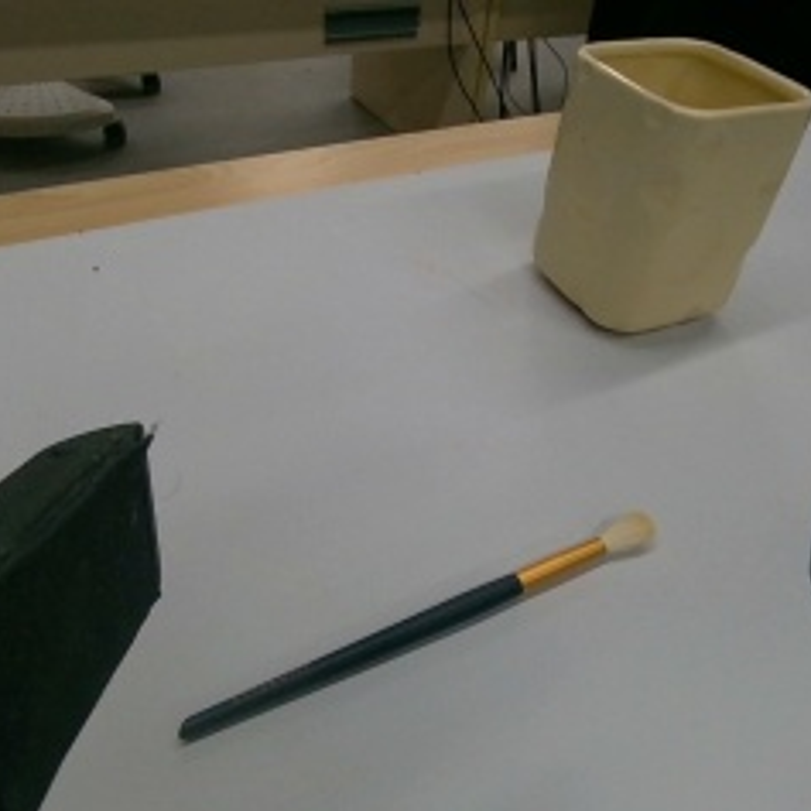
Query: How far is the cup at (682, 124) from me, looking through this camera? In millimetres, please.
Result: 279
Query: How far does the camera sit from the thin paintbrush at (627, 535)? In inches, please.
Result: 10.1
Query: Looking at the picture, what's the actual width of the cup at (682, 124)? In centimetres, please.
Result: 9.9
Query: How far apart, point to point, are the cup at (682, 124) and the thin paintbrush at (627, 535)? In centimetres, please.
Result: 15.5
